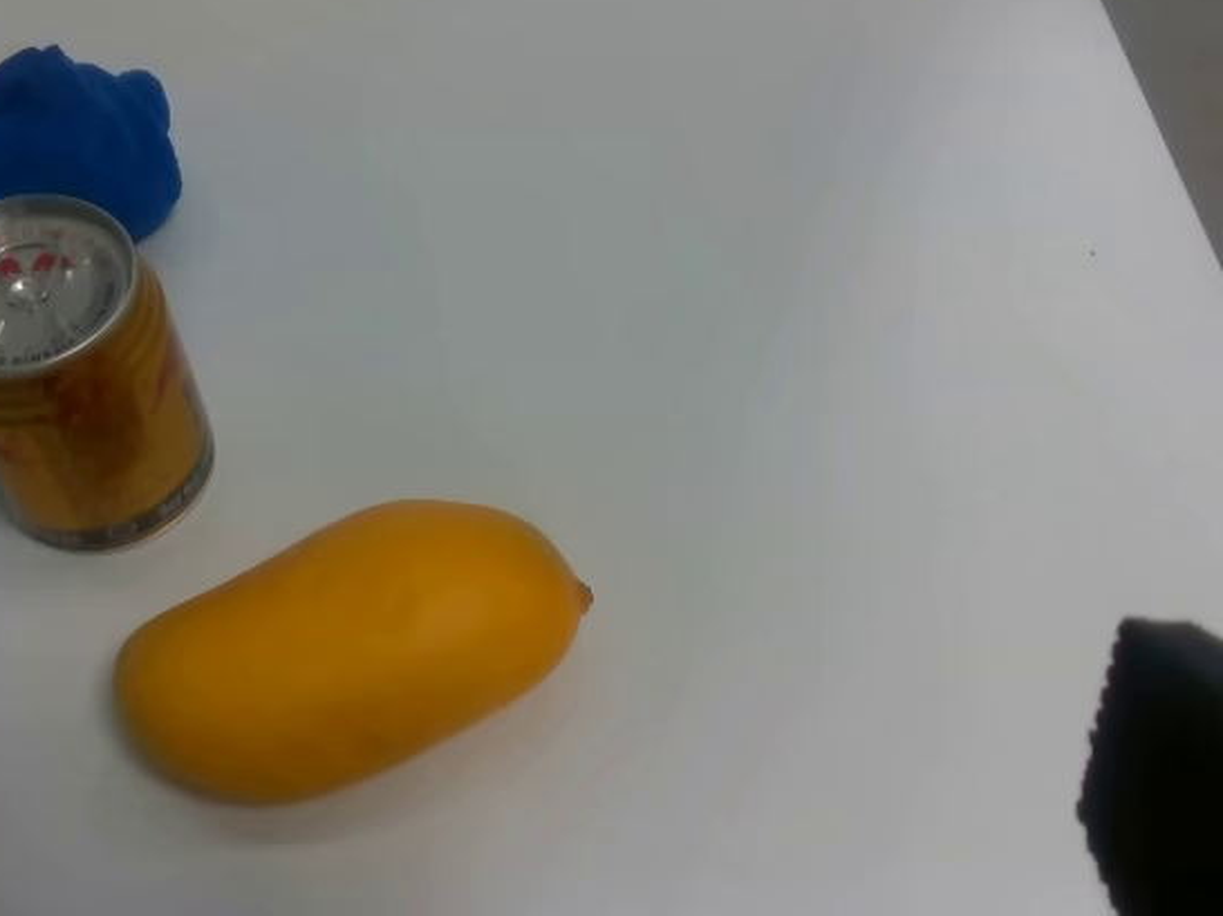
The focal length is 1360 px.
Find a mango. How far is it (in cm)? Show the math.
Position in the image: (408, 619)
Opposite edges: (150, 758), (550, 544)
Size in pixels = √((550 − 150)² + (758 − 544)²) = 454 px
Actual size ≈ 11.9 cm
Distance from the camera = focal length × actual size ÷ size in pixels = 1360 × 11.9 ÷ 454 = 35.6 cm
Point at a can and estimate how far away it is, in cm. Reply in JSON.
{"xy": [30, 305], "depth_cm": 35.5}
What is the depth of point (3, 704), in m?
0.387
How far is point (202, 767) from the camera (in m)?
0.349
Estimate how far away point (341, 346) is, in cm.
46.4
